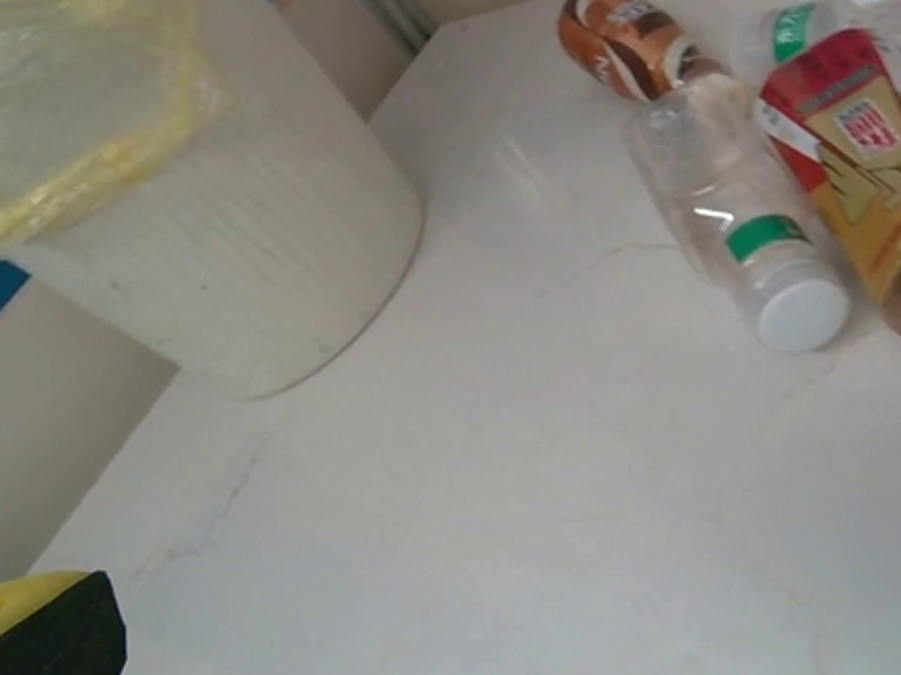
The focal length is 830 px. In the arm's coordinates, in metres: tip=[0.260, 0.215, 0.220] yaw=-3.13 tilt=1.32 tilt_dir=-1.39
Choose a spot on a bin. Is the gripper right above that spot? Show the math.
Bin: pixel (244, 237)
Going straight down, the gripper lands: below the picture
Offset right in the picture: about -0.256 m
Offset up in the picture: about 0.347 m
Picture right, in the arm's axes = (cos(yaw), sin(yaw)) = (cos(-3.13), sin(-3.13)) = (-1.000, -0.012)
Picture up, in the arm's axes = (-sin(yaw), cos(yaw)) = (0.012, -1.000)
Move = offset right * picture right + offset up * picture up = -0.256 * (-1.000, -0.012) + 0.347 * (0.012, -1.000) = (0.260, -0.344) m
Target = tip + move = (0.260, 0.215) + (0.260, -0.344) = (0.520, -0.129) m
Length of the move = sqrt(0.260^2 + (-0.344)^2) = 0.431 m
Lined up (within 0.02 m)? 0.431 >= 0.02, so no
